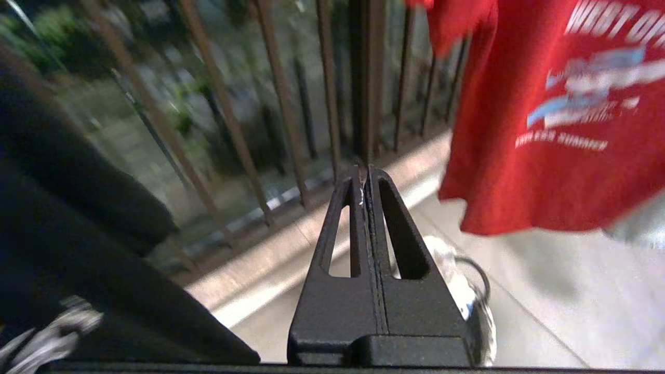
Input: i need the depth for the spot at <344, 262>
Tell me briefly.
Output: It's roughly 118 centimetres from the lens.
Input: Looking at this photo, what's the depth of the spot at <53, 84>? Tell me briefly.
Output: 55 centimetres, roughly.
